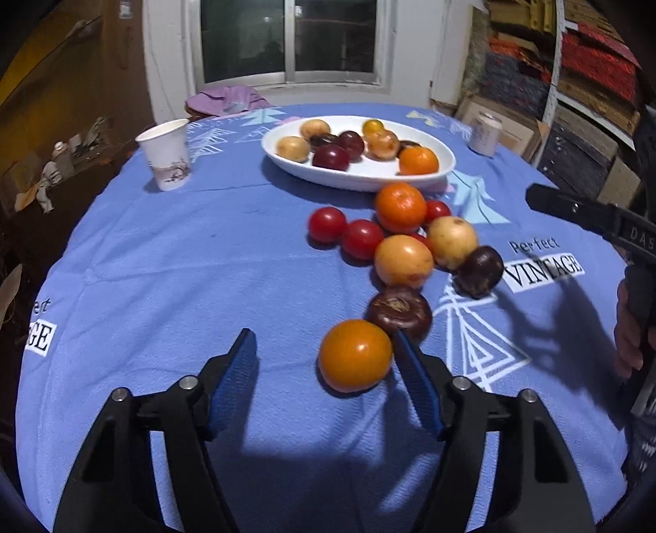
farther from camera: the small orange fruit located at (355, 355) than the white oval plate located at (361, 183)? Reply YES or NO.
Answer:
NO.
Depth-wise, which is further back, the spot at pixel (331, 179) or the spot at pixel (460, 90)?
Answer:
The spot at pixel (460, 90).
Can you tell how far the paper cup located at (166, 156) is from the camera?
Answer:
0.242 m.
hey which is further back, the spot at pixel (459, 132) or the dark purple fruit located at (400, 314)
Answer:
The spot at pixel (459, 132).
